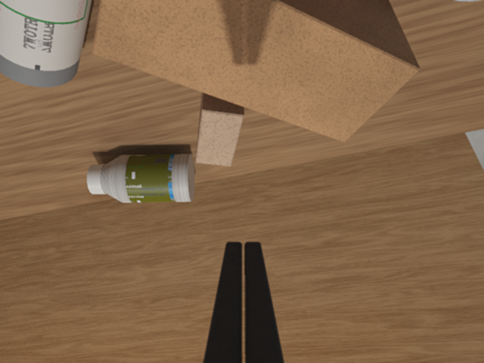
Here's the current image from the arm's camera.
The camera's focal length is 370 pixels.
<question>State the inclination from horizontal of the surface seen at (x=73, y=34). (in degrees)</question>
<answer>59</answer>
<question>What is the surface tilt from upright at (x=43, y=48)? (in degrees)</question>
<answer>68</answer>
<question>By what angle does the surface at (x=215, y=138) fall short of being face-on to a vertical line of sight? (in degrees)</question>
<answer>0</answer>
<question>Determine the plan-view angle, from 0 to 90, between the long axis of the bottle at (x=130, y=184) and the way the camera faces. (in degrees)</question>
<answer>89</answer>
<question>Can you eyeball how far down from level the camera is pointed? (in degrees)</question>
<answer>36</answer>
